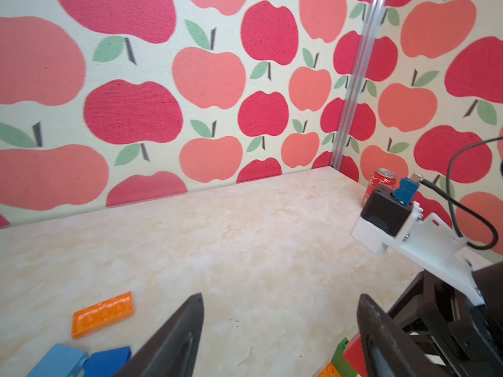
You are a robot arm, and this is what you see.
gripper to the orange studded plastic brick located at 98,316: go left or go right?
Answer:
left
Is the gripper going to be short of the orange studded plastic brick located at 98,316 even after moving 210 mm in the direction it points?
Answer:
no
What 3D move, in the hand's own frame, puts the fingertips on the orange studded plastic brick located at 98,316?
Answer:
left by 244 mm / down by 193 mm / forward by 117 mm
